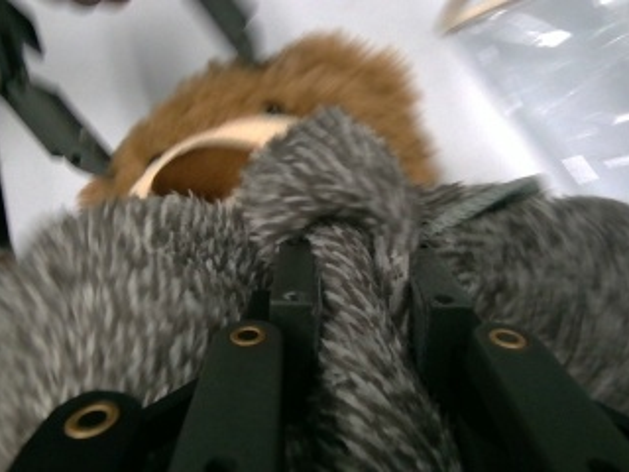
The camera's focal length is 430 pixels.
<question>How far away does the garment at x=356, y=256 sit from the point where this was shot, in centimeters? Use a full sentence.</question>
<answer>In camera coordinates, the garment at x=356, y=256 has a depth of 9 cm.</answer>
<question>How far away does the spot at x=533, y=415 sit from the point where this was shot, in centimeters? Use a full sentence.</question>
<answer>In camera coordinates, the spot at x=533, y=415 has a depth of 5 cm.</answer>
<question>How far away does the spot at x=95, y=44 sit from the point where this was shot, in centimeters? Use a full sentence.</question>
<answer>In camera coordinates, the spot at x=95, y=44 has a depth of 30 cm.</answer>
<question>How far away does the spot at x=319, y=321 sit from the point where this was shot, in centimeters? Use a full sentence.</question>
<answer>In camera coordinates, the spot at x=319, y=321 has a depth of 8 cm.</answer>
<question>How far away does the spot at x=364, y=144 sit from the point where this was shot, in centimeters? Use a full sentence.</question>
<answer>In camera coordinates, the spot at x=364, y=144 has a depth of 11 cm.</answer>
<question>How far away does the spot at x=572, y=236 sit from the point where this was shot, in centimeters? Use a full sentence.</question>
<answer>In camera coordinates, the spot at x=572, y=236 has a depth of 10 cm.</answer>
